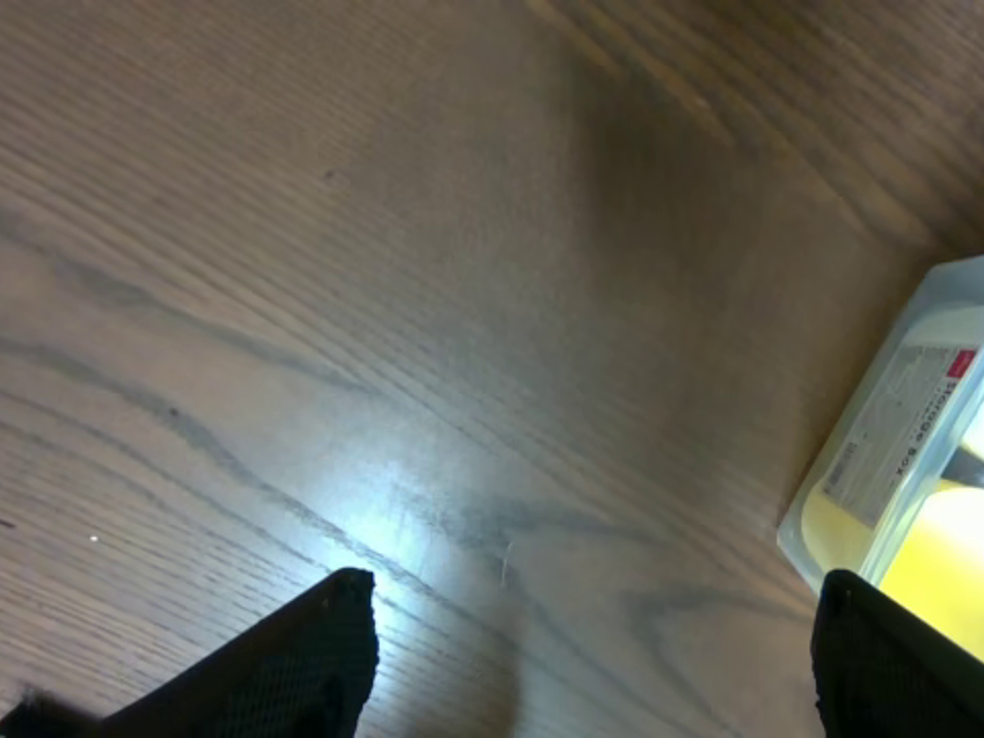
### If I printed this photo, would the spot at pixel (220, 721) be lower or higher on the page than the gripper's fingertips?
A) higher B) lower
B

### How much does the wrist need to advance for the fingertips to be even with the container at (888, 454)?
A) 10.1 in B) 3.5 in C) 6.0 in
C

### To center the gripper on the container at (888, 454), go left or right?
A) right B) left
A

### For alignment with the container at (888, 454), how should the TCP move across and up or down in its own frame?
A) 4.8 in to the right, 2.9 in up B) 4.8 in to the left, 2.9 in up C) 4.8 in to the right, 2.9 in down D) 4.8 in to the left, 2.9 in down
C

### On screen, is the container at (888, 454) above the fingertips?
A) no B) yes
B

